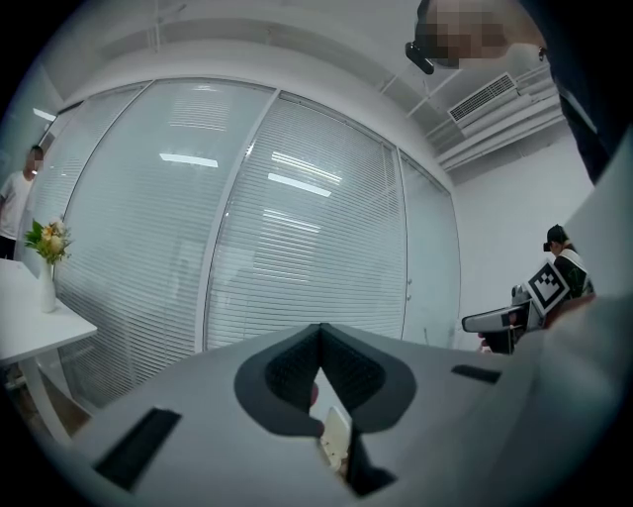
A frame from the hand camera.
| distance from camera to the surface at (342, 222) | 24.5 inches |
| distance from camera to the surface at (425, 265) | 32.4 inches |
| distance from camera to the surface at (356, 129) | 29.6 inches |
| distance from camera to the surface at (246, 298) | 18.2 inches |
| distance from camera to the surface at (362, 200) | 26.6 inches |
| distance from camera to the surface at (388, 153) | 32.2 inches |
